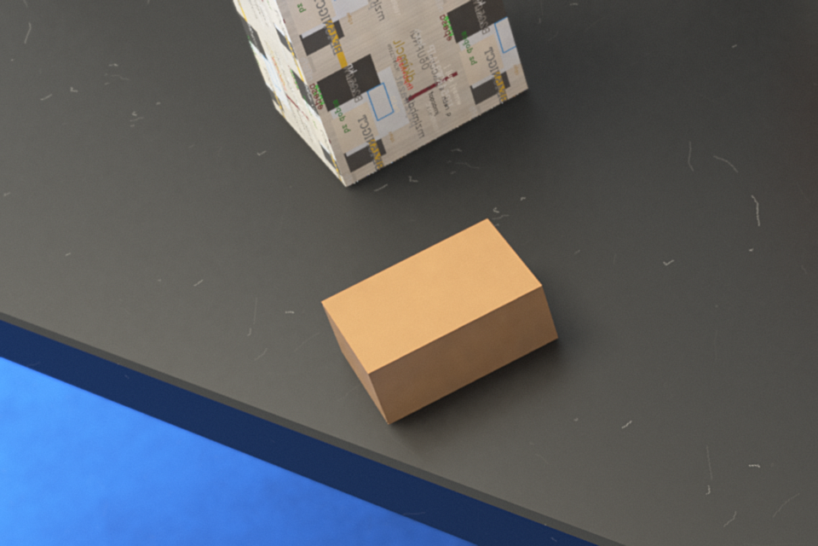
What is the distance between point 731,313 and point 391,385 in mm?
110

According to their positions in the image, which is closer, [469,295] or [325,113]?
[469,295]

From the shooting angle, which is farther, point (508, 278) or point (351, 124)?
point (351, 124)

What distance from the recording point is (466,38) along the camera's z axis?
0.73 metres

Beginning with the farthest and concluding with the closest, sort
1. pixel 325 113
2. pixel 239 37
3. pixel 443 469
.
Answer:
pixel 239 37 → pixel 325 113 → pixel 443 469

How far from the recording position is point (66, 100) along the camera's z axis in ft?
2.74

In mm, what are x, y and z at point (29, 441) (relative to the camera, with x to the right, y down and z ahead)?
(-335, 148, 1761)

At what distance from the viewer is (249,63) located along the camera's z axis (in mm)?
818

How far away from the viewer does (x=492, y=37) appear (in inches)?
28.83

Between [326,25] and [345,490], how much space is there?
163 mm

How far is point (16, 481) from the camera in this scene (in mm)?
1726

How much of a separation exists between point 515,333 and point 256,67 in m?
0.23

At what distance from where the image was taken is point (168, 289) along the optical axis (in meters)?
0.72

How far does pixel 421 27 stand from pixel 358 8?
0.091 feet

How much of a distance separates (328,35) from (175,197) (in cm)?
10.3

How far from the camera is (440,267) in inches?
25.70

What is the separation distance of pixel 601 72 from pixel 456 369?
0.16m

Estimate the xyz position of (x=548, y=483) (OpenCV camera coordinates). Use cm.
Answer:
(4.2, 6.3, 60.2)

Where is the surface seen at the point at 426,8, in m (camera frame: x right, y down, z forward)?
(0.006, -0.095, 0.713)

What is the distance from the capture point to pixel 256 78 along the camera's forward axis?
0.81 m

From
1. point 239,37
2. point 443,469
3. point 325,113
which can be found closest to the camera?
point 443,469

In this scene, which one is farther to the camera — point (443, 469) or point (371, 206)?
point (371, 206)

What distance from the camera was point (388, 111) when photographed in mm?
728
